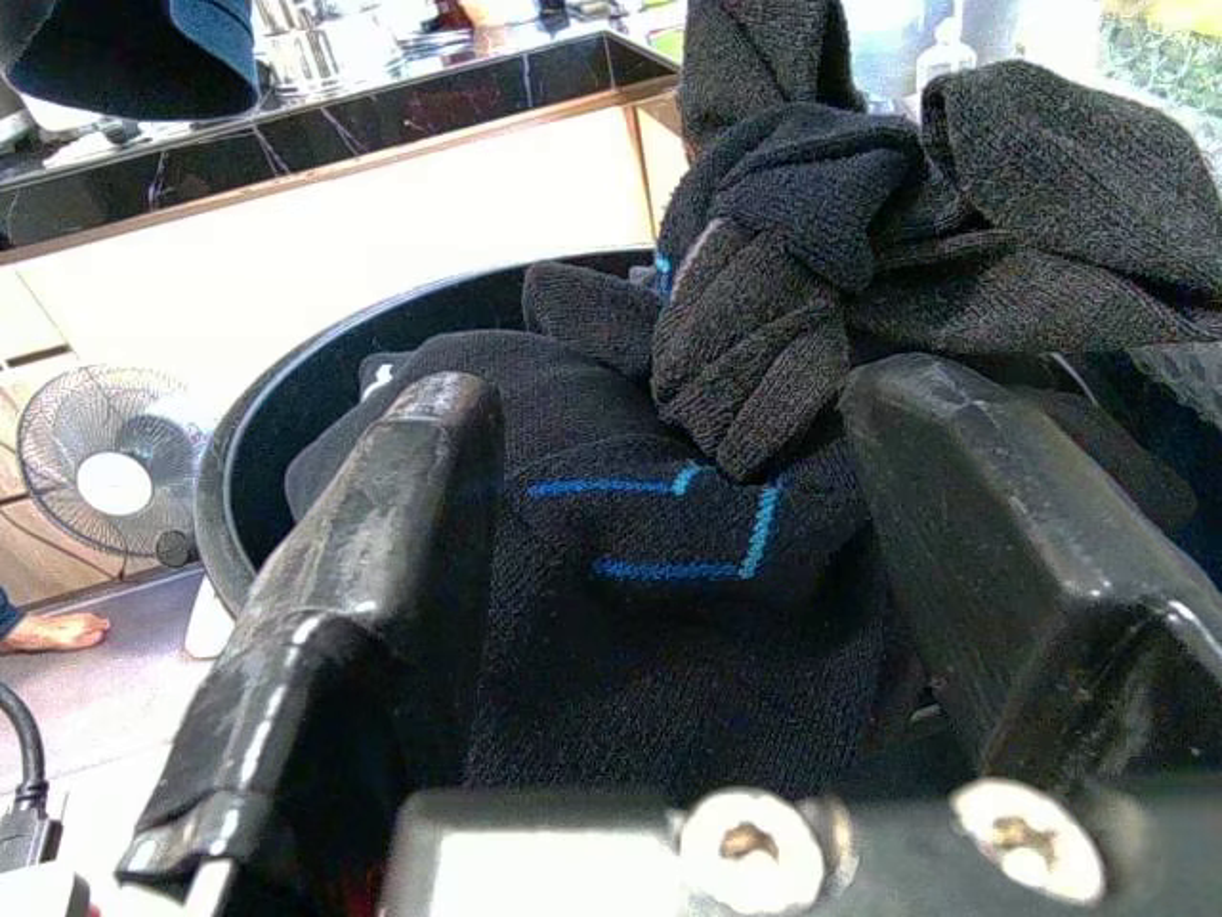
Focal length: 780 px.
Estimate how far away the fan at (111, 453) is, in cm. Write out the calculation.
Actual span: about 23.1 cm
Edges: (96, 546), (125, 369)
Span in pixels = sqrt((125 - 96)^2 + (546 - 369)^2) = 179 px
Depth = focal length * actual span / span in pixels = 780 * 23.1 / 179 = 100.7 cm
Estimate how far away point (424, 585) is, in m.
0.062
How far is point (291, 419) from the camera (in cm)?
32.2
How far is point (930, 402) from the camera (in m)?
0.080
